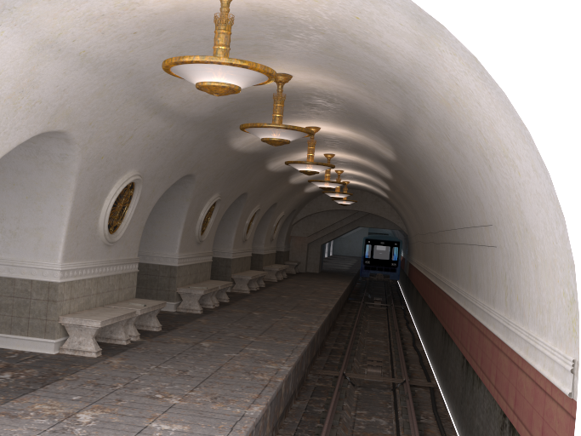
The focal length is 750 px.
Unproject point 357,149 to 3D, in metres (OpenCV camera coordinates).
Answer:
(1.53, -1.56, 17.39)

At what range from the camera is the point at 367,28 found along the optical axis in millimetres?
6706

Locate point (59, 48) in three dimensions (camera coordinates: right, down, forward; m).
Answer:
(-2.17, -1.59, 7.00)

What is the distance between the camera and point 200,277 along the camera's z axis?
18172 millimetres

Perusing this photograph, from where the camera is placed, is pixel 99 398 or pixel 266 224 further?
pixel 266 224

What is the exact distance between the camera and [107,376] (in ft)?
29.2

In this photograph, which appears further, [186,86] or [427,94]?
[186,86]

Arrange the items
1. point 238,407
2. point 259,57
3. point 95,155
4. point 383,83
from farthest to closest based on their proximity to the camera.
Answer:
point 95,155 → point 259,57 → point 383,83 → point 238,407

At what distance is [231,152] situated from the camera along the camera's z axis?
15482 mm

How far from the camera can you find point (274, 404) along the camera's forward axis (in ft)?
29.5

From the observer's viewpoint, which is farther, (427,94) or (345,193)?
(345,193)

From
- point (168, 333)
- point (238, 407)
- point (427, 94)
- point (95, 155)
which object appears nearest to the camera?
point (427, 94)

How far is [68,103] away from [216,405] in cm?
365

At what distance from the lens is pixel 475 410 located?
10.3 metres

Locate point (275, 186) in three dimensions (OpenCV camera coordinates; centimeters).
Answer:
(-48, -98, 2330)

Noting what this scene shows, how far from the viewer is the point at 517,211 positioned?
6.66 m

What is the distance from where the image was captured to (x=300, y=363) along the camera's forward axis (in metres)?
12.0

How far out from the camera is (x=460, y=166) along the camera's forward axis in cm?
884

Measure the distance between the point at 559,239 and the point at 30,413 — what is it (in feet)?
16.2

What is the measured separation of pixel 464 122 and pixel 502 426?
344cm

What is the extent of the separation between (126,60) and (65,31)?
1.37 metres

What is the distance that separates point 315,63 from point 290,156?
10159mm

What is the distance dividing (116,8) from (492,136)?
11.4 ft
